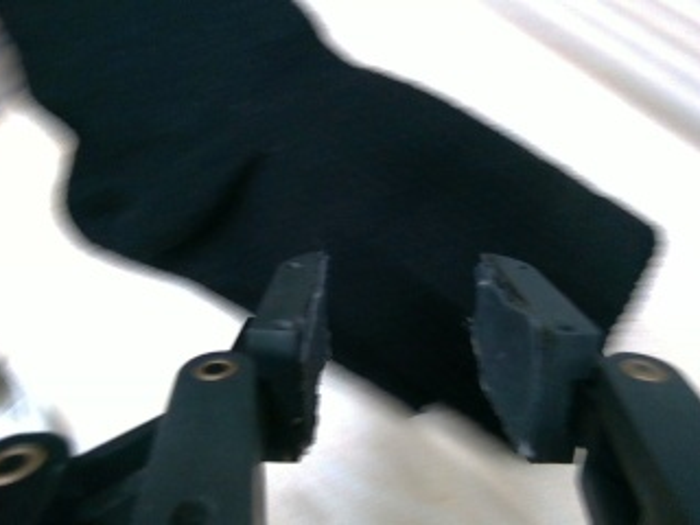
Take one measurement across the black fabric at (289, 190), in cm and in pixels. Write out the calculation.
Actual span ~ 8.0 cm
Edge pixels: (234, 298), (352, 69)
Span in the image = sqrt((352 - 234)**2 + (298 - 69)**2) = 258 px
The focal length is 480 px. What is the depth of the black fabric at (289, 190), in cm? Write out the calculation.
Distance from the camera = focal length * actual span / span in the image = 480 * 8.0 / 258 = 14.9 cm
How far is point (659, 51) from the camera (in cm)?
14.1
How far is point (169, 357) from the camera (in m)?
0.151
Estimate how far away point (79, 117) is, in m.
0.165
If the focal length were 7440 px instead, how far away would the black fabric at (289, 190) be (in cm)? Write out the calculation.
Distance from the camera = focal length * actual span / span in the image = 7440 * 8.0 / 258 = 230.7 cm
